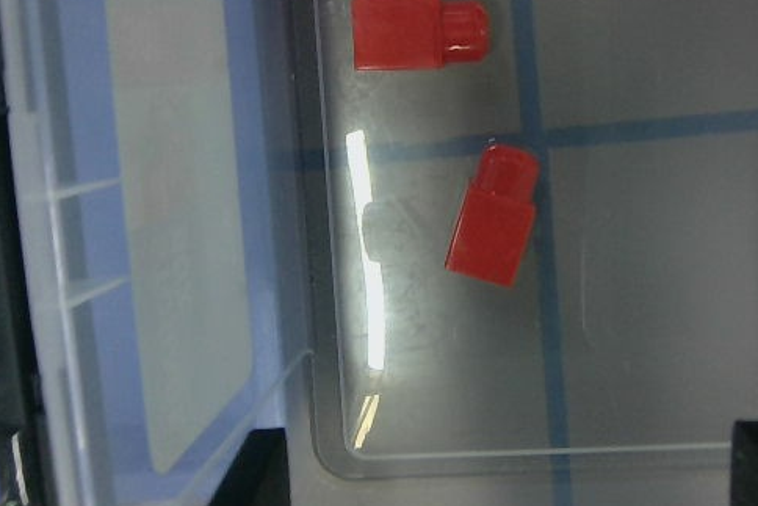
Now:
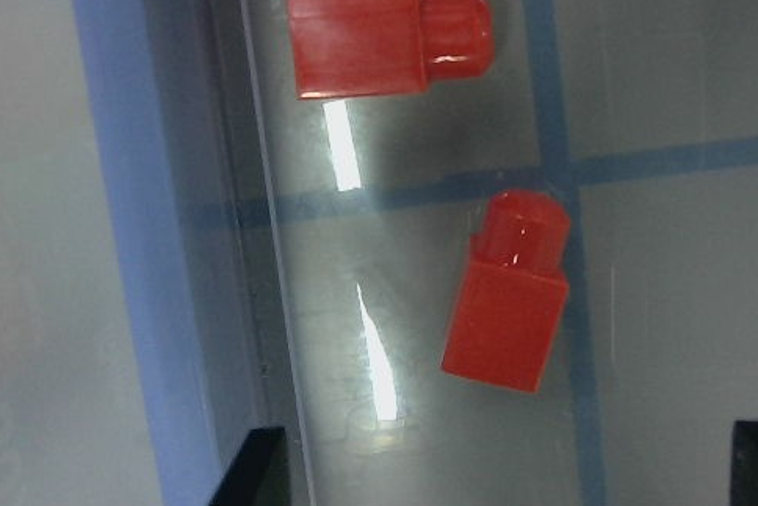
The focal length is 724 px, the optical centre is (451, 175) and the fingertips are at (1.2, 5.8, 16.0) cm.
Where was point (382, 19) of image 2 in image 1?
[414, 18]
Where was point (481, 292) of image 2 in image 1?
[475, 211]
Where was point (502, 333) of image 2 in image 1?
[490, 242]
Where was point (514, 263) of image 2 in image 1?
[499, 192]
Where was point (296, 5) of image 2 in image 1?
[356, 6]
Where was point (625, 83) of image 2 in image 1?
[582, 74]
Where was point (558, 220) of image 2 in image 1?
[531, 163]
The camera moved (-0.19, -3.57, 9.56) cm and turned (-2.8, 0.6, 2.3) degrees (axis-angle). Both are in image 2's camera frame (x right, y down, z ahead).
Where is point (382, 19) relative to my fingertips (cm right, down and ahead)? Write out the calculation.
Same point in image 1: (414, 18)
Lens distortion: small
With the camera's turn undone = (414, 18) rotated by (2.8, -0.6, -2.3) degrees = (399, -18)
Disparity in y = -18 - 19 = -37 px
Pixels from centre = -18 - 175 = -193 px
Depth = (focal length * move down - pixels from centre * move ahead) / disparity = (724 * (-3.57) - (-193) * 9.56) / (-37) = (-2584.68 - (-1845.08)) / (-37) = -739.6 / (-37) = 20.0 cm
Right of the camera = (x - centre x) * depth / focal length = (382 - 451) * 20.0 / 724 = -1.9 cm
Down from the camera = (y - centre y) * depth / focal length = (19 - 175) * 20.0 / 724 = -4.3 cm
From the fingertips = (right, down, depth) - fingertips = (-1.9, -4.3, 20.0) - (1.2, 5.8, 16.0) = (-3.1, -10.1, 4.0) cm
Between the fingers? no
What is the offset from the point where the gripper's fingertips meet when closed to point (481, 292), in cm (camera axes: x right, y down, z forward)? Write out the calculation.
Same point in image 1: (475, 211)
Lens distortion: small
With the camera's turn undone = (475, 211) rotated by (2.8, -0.6, -2.3) degrees = (468, 175)
Disparity in y = 175 - 292 = -117 px
Pixels from centre = 175 - 175 = 0 px
Depth = (focal length * move down - pixels from centre * move ahead) / disparity = (724 * (-3.57) - 0 * 9.56) / (-117) = (-2584.68 - 0) / (-117) = -2584.68 / (-117) = 22.1 cm
Right of the camera = (x - centre x) * depth / focal length = (481 - 451) * 22.1 / 724 = 0.9 cm
Down from the camera = (y - centre y) * depth / focal length = (292 - 175) * 22.1 / 724 = 3.6 cm
From the fingertips = (right, down, depth) - fingertips = (0.9, 3.6, 22.1) - (1.2, 5.8, 16.0) = (-0.3, -2.2, 6.1) cm
Between the fingers? no
